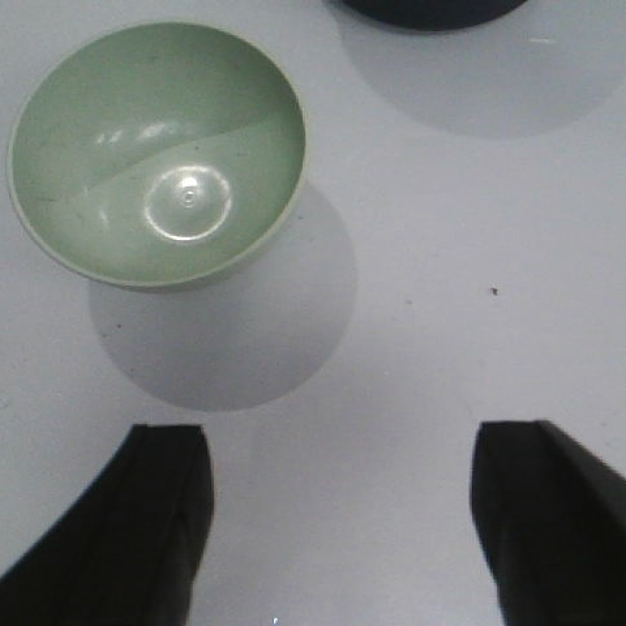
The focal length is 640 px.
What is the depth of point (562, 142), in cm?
34.8
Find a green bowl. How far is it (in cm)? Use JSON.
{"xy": [158, 144], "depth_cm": 35.4}
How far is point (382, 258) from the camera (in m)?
0.33
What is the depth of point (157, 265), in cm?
32.9
